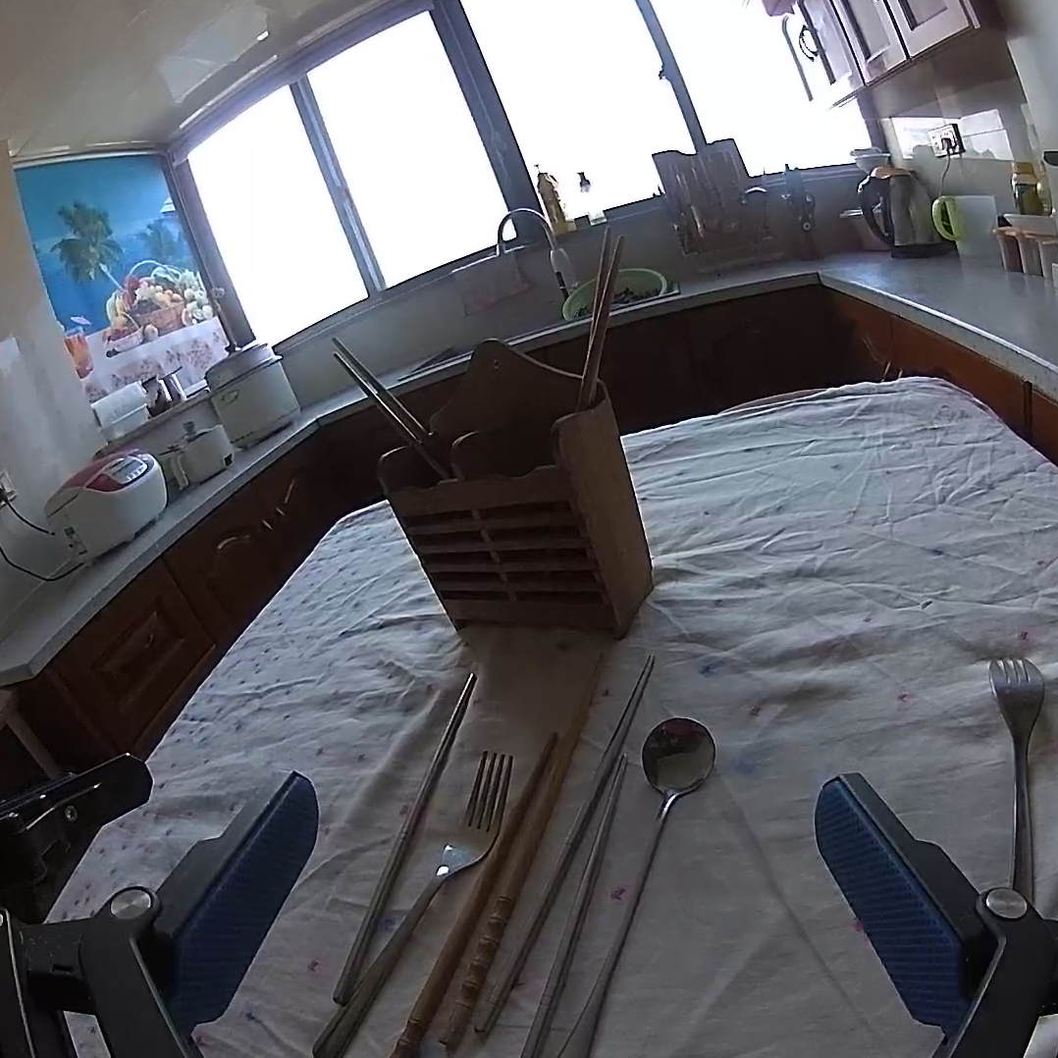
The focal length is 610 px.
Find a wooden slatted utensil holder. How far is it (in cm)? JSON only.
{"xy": [536, 536], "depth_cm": 35.9}
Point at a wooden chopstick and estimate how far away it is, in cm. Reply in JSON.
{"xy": [427, 1006], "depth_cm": 20.1}
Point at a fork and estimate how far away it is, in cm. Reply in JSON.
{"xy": [470, 842], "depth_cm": 27.5}
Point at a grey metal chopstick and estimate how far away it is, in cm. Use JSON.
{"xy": [443, 753], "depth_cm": 33.5}
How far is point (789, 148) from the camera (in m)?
1.536
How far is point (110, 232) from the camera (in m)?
1.470
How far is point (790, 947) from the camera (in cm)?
18.2
